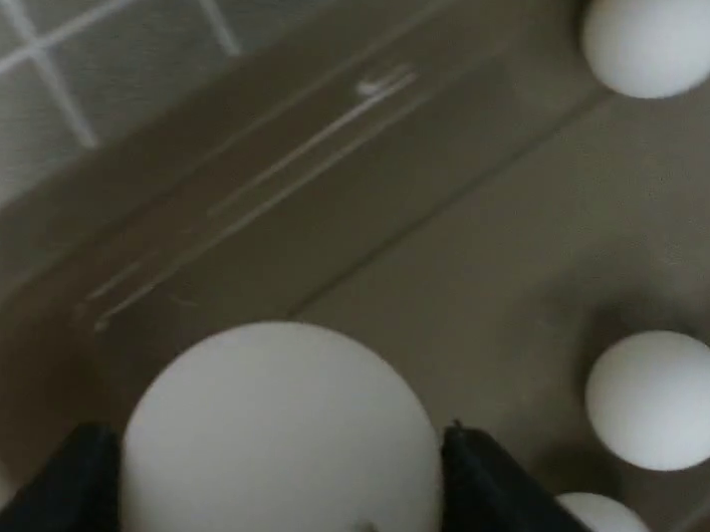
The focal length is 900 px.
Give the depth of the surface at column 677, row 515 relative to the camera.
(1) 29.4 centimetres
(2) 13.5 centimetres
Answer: 1
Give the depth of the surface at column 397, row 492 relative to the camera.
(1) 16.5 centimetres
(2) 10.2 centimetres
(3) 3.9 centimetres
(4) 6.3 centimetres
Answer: 2
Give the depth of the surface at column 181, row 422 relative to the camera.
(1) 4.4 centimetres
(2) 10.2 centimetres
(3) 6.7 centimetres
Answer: 2
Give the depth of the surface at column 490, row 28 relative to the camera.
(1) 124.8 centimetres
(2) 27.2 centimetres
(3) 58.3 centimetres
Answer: 2
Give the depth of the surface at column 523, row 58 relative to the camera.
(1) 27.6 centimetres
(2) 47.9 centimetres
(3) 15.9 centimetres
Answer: 1
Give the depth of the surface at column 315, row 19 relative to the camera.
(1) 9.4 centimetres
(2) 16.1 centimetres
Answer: 2
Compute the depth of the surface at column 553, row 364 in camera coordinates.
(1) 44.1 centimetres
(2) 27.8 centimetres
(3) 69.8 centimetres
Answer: 2
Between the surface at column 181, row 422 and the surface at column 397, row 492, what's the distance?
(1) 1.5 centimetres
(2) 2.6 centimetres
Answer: 2
